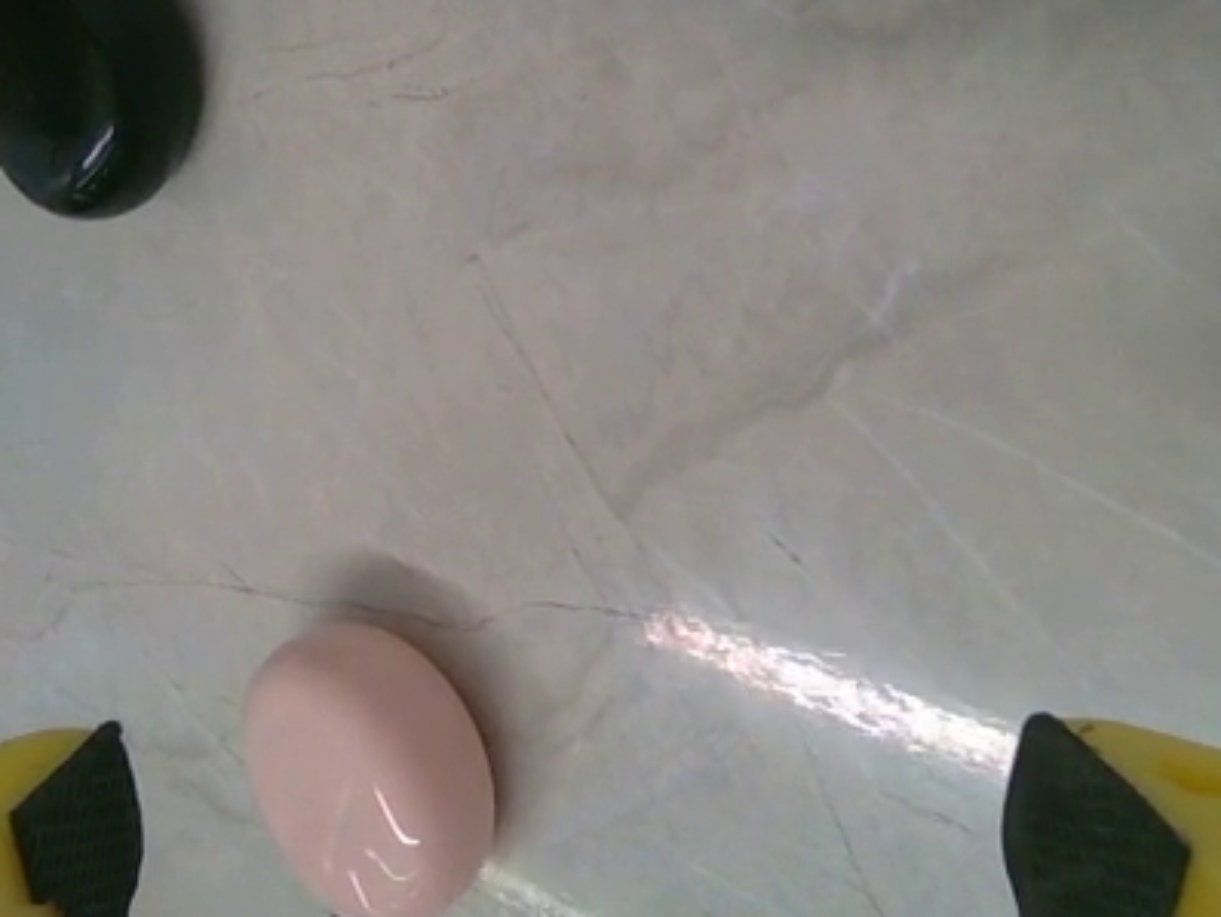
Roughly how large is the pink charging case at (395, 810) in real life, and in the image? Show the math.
True size: about 4.8 cm
Edge pixels: (286, 646), (456, 901)
Size in pixels = sqrt((456 - 286)^2 + (901 - 646)^2) = 306 px
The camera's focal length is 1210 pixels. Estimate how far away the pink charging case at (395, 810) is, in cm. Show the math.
Distance = focal length * true size / size in pixels = 1210 * 4.8 / 306 = 19.0 cm
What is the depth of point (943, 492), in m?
0.14
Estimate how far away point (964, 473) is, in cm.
13.5
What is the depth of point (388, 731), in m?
0.18
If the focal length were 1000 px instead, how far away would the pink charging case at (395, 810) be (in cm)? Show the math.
Distance = focal length * true size / size in pixels = 1000 * 4.8 / 306 = 15.7 cm
